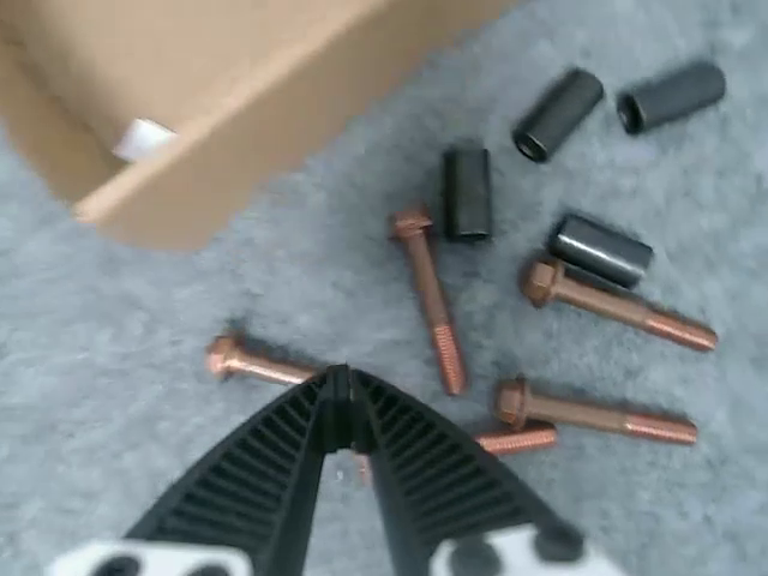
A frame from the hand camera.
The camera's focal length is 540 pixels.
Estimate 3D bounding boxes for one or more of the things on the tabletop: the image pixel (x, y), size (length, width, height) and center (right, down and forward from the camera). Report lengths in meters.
- copper bolt: [516, 402]; [0.074, 0.017, 0.017]; [0.078, 0.048, 0.203] m
- copper bolt: [544, 282]; [0.074, 0.016, 0.017]; [0.088, 0.009, 0.205] m
- black cylindrical sleeve: [685, 90]; [0.036, 0.018, 0.017]; [0.111, -0.073, 0.212] m
- copper bolt: [409, 226]; [0.072, 0.013, 0.016]; [0.019, 0.006, 0.210] m
- black cylindrical sleeve: [564, 105]; [0.037, 0.018, 0.017]; [0.067, -0.066, 0.214] m

